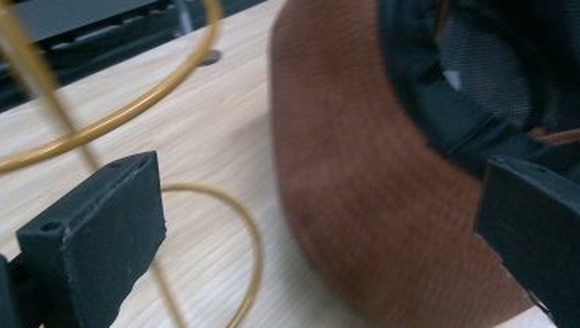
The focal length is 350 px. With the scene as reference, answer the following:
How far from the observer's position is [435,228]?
0.170 metres

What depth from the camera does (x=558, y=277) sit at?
70 millimetres

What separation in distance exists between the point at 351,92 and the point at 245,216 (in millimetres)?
156

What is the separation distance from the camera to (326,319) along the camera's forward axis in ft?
0.774

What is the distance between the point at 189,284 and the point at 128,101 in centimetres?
26.7

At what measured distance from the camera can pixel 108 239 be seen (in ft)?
0.229

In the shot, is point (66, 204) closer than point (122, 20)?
Yes

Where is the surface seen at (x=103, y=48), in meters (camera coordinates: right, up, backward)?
(-1.013, 0.626, -1.855)

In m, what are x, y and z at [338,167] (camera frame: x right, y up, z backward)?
(0.027, -0.002, -0.195)

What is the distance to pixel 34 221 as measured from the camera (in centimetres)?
6.0

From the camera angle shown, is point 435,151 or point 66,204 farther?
point 435,151

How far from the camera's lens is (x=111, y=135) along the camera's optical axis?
1.264ft

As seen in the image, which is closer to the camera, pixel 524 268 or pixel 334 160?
pixel 524 268

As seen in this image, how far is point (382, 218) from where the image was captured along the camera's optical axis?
182 mm

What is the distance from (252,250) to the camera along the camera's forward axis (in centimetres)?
27.6

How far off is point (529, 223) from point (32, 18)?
181.4 centimetres

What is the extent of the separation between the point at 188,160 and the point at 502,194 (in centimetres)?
30.5
